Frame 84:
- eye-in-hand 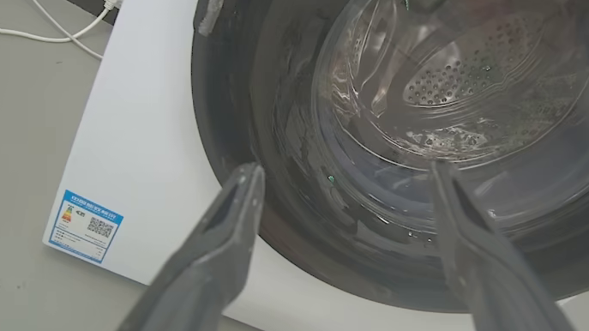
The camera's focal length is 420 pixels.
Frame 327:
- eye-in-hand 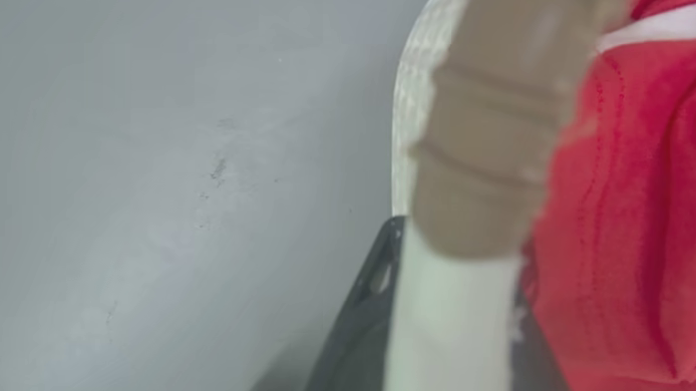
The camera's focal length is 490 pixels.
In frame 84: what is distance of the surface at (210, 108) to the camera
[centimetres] Approximately 38.5 cm.
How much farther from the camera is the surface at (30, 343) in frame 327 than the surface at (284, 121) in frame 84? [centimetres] 9.0 cm.
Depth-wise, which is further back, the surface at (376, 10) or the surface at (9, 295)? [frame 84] The surface at (9, 295).
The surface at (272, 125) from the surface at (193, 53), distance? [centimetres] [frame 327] Approximately 8.5 cm.
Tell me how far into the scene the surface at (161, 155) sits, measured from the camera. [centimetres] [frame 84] Approximately 47.2 cm.
